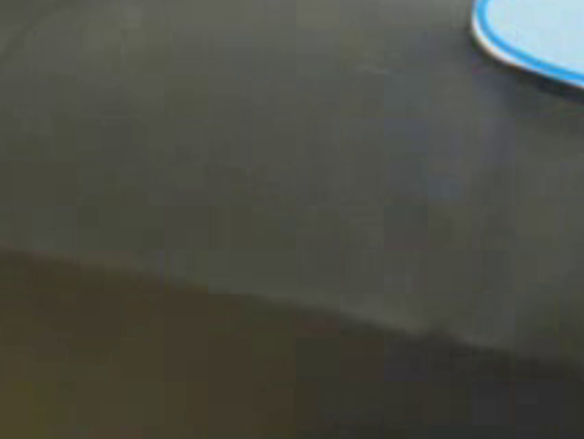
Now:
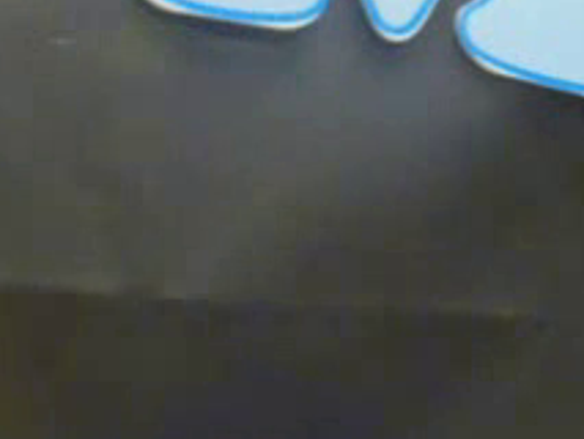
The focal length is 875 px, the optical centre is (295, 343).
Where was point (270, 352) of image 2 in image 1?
[545, 406]
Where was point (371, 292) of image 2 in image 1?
out of view
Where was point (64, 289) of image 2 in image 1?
[361, 319]
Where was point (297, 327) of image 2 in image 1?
[575, 385]
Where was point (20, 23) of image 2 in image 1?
[351, 49]
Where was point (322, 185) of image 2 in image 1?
out of view
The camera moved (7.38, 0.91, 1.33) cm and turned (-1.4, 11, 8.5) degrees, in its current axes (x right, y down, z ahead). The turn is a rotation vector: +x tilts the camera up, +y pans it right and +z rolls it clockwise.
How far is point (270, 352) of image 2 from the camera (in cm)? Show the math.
Match in image 1: (545, 406)
Lens distortion: too large to triangulate
Estimated depth ≈ 55.0 cm
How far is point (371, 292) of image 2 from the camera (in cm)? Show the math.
Match in image 1: out of view, so can't triangulate
Estimated depth ≈ 56.5 cm
